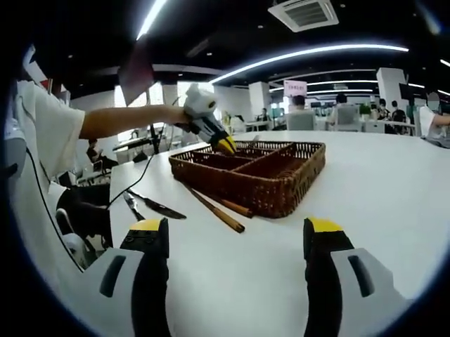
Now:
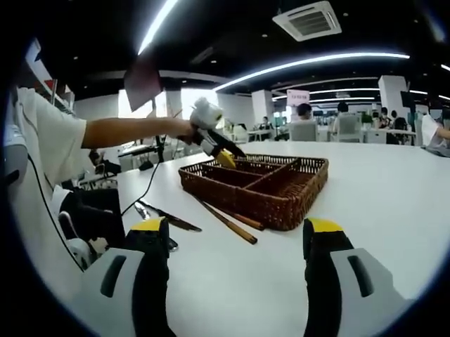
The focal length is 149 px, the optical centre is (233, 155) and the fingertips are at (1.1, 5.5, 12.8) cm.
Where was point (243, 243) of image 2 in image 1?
[230, 231]
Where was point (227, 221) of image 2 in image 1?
[213, 208]
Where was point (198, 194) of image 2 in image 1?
[187, 181]
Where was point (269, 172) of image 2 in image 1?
[261, 156]
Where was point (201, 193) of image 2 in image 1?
[190, 180]
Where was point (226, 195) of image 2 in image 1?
[214, 180]
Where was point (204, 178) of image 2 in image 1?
[193, 164]
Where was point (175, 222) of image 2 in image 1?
[161, 211]
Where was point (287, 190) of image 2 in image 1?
[280, 175]
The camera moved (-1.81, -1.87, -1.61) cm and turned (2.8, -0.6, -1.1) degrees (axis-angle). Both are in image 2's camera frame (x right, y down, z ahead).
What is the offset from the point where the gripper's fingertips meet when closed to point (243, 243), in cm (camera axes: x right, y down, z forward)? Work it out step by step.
In image 1: (230, 231)
Lens distortion: too large to triangulate
Depth: about 17.3 cm
Right of the camera: about 1.4 cm
Down from the camera: about 11.7 cm
From the fingertips = (right, down, depth) - fingertips = (1.4, 11.7, 17.3) - (1.1, 5.5, 12.8) = (0.3, 6.2, 4.5) cm
Between the fingers? no
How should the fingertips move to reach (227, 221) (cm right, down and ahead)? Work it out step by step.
In image 1: (213, 208)
Lens distortion: small
With the camera's turn undone = (213, 208) rotated by (-2.8, 0.6, 1.1) degrees = (213, 216)
Disparity in x = 213 - 227 = -14 px
Pixels from centre = 213 - 233 = -20 px
Depth = (focal length * move right - pixels from centre * move ahead) / disparity = (149 * (-1.81) - (-20) * (-1.61)) / (-14) = (-269.69 - 32.2) / (-14) = -301.89 / (-14) = 21.6 cm
Right of the camera: about -0.9 cm
Down from the camera: about 10.3 cm
From the fingertips = (right, down, depth) - fingertips = (-0.9, 10.3, 21.6) - (1.1, 5.5, 12.8) = (-2.0, 4.8, 8.8) cm
Between the fingers? no
